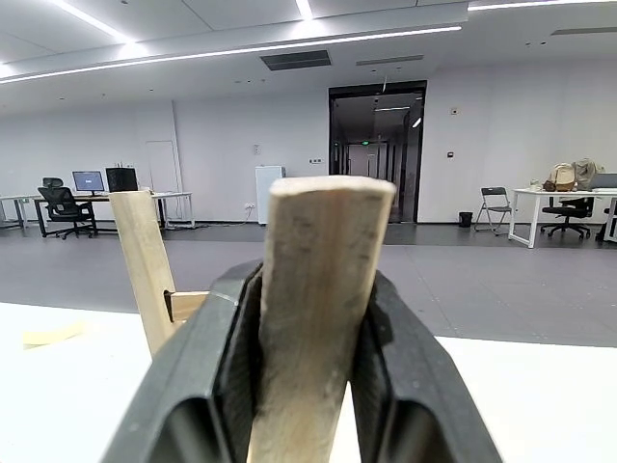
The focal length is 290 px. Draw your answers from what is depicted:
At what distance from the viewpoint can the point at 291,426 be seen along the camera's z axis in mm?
80

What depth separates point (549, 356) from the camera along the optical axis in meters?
0.357

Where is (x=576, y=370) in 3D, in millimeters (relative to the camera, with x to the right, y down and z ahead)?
(306, 139, 328)

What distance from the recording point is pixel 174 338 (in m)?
0.062

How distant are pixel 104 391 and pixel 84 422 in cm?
4.3

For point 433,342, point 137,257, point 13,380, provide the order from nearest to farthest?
point 433,342, point 137,257, point 13,380

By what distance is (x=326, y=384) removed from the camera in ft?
0.248

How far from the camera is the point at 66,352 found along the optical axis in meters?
0.370

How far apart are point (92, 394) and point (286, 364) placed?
335 millimetres

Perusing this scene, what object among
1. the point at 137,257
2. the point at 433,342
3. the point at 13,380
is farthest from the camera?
the point at 13,380

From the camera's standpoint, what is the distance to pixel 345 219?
62 mm

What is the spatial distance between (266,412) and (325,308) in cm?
3.4

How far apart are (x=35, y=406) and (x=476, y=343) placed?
0.499 m

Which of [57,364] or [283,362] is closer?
[283,362]

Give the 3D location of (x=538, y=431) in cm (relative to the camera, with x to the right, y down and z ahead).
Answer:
(20.3, 16.0, 25.3)

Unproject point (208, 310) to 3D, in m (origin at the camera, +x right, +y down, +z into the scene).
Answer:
(-0.022, 0.014, 0.067)

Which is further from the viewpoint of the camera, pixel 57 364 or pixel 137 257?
pixel 57 364

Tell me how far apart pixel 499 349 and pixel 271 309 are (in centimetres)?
41.0

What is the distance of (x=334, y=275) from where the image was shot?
0.217 ft

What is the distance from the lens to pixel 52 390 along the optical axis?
1.002 ft

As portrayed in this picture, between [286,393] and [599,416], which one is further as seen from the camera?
[599,416]

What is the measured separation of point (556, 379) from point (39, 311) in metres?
0.725

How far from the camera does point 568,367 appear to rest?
0.334 meters
